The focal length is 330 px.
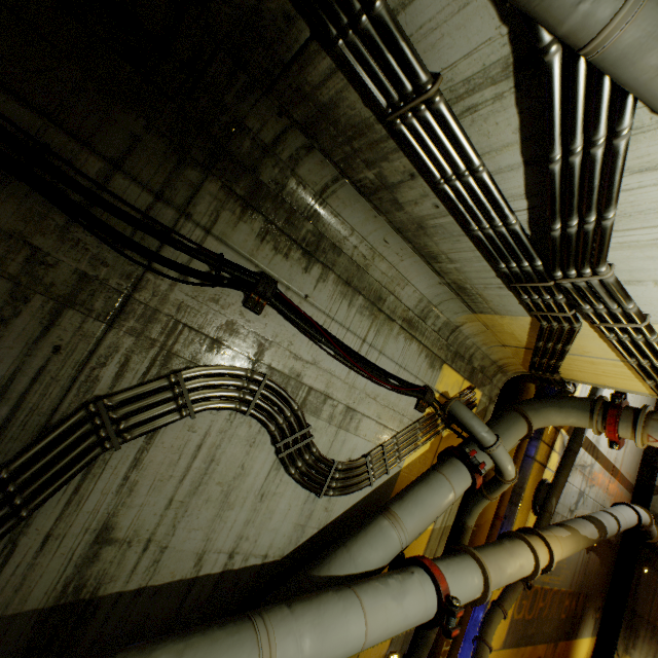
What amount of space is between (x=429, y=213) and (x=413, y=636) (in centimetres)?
679

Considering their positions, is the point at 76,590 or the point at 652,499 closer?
the point at 76,590

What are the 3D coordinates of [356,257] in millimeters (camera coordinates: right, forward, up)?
(329, 3971, 862)

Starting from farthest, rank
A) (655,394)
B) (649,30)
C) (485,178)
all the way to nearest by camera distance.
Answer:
1. (655,394)
2. (485,178)
3. (649,30)

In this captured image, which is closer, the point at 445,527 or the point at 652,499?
the point at 445,527

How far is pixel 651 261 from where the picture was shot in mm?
2562

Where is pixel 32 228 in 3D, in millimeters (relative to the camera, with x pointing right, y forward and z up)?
(-2095, 2324, 708)

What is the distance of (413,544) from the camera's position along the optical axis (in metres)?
5.16

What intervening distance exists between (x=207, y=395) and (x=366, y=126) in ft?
8.75

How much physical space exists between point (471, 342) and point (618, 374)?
74.6 inches

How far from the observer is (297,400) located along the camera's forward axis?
12.1 ft

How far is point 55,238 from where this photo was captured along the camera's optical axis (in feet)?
7.87

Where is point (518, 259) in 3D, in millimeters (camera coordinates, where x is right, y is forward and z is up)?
(1763, 3059, 645)

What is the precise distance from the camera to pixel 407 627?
324 cm

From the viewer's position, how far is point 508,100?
1.97 metres

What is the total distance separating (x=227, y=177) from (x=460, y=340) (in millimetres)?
4104

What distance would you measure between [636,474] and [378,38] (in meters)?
17.6

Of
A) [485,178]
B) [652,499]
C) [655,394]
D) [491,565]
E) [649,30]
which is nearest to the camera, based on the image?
[649,30]

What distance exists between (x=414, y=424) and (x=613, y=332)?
2582mm

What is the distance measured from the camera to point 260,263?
10.8 ft

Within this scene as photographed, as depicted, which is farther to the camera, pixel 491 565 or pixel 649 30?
pixel 491 565

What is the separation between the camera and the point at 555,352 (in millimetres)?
4449

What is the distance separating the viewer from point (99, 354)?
2613 mm
